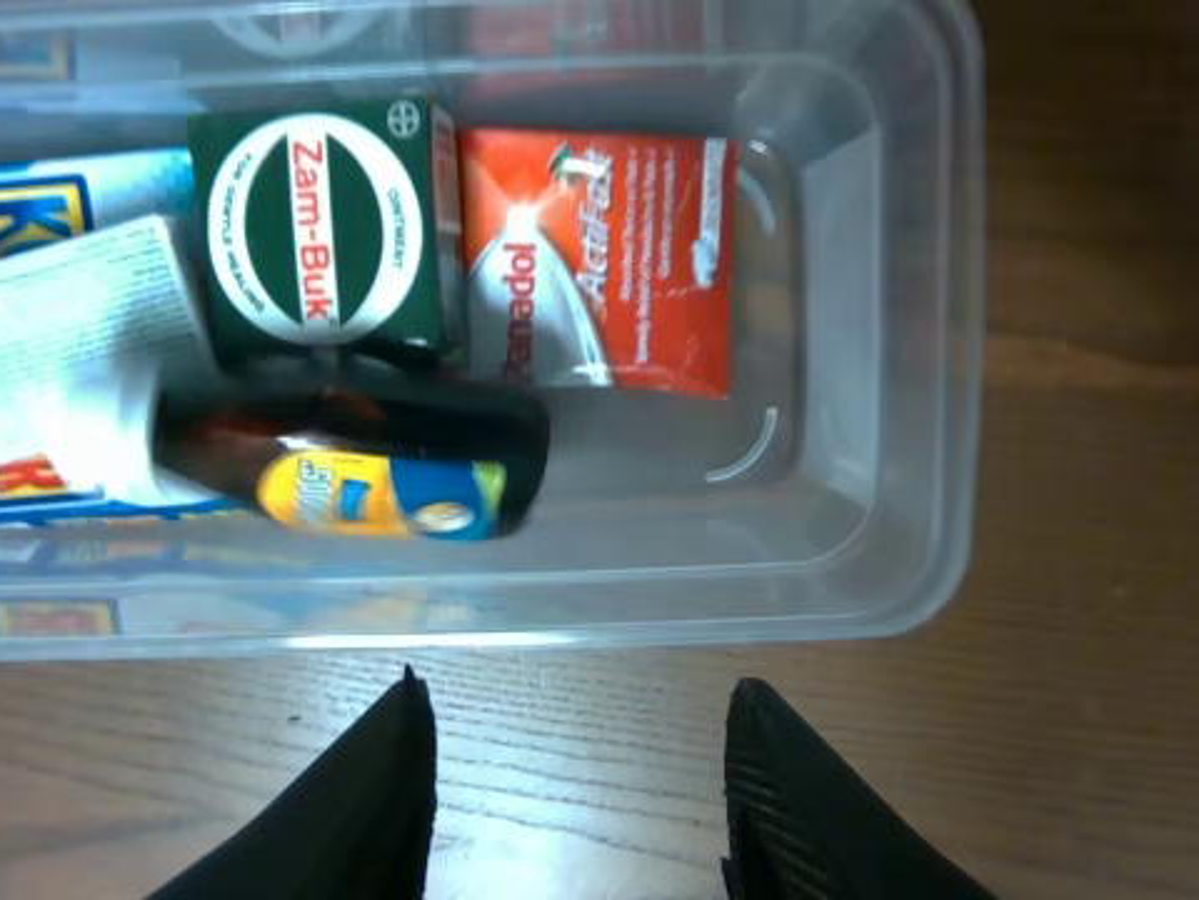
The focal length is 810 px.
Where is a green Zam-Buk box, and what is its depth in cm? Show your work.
Location: (328, 186)
Edges: (209, 243), (458, 228)
Span in the image = √((458 − 209)² + (243 − 228)²) = 249 px
True span ≈ 6.4 cm
Distance = focal length × true span / span in the image = 810 × 6.4 / 249 = 20.8 cm
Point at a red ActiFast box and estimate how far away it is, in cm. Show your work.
Location: (595, 208)
Edges: (590, 386), (600, 134)
Span in the image = √((600 − 590)² + (386 − 134)²) = 252 px
True span ≈ 6.9 cm
Distance = focal length × true span / span in the image = 810 × 6.9 / 252 = 22.2 cm
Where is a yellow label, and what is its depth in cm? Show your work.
Location: (328, 491)
Edges: (258, 485), (395, 497)
Span in the image = √((395 − 258)² + (497 − 485)²) = 138 px
True span ≈ 3.6 cm
Distance = focal length × true span / span in the image = 810 × 3.6 / 138 = 21.1 cm
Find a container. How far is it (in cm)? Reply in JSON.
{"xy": [755, 516], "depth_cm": 26.8}
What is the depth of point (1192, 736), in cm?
27.7
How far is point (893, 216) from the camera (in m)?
0.17
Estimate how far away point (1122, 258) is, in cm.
25.7
